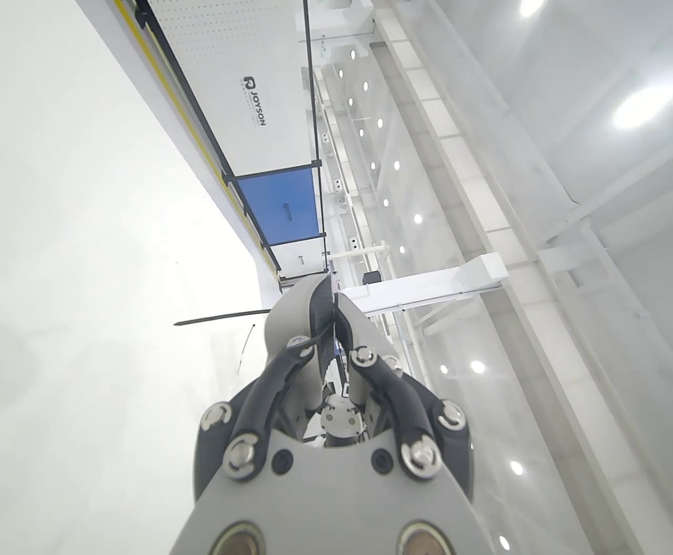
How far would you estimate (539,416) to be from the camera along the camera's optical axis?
2.729 meters

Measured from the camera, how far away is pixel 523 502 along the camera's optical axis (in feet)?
9.683

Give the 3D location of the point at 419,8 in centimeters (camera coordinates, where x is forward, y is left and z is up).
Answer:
(382.0, -149.9, 442.8)

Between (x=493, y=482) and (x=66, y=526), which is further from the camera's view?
(x=493, y=482)

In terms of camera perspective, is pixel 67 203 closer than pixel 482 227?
Yes

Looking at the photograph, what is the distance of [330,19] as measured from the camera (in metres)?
4.163

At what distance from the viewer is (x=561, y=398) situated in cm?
239.3

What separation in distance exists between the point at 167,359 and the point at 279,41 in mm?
1609

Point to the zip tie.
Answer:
(220, 317)

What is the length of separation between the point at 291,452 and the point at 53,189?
0.846 ft

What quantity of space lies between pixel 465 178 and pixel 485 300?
1.711 m

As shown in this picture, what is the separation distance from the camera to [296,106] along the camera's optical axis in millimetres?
1440

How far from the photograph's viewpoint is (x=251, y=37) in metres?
1.175

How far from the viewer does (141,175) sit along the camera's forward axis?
28.4 centimetres

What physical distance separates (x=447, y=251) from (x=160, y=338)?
13.121 ft

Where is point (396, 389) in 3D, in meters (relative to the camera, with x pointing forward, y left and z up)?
(0.072, -0.022, -0.034)

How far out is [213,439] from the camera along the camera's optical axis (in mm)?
65

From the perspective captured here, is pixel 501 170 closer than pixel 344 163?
Yes
